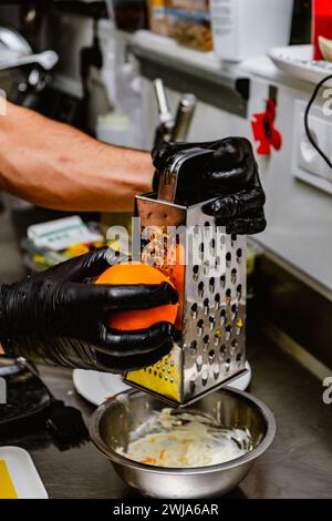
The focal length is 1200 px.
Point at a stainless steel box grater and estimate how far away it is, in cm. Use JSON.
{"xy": [201, 302], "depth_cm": 109.0}
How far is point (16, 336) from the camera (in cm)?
112.6
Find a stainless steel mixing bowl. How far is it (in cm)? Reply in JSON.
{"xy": [180, 479], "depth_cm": 108.8}
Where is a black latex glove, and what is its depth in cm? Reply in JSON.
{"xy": [219, 182], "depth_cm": 116.6}
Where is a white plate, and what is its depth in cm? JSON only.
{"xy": [115, 384], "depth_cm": 135.0}
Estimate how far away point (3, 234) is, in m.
1.95
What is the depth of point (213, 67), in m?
1.66
